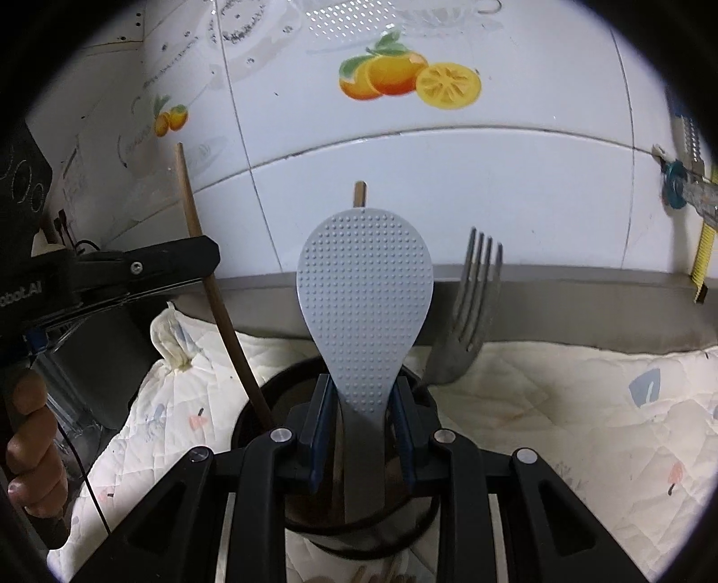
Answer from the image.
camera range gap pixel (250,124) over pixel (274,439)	11.1 cm
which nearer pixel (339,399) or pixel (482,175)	Pixel (339,399)
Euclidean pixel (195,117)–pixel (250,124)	7.4 cm
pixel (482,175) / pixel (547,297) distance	10.4 cm
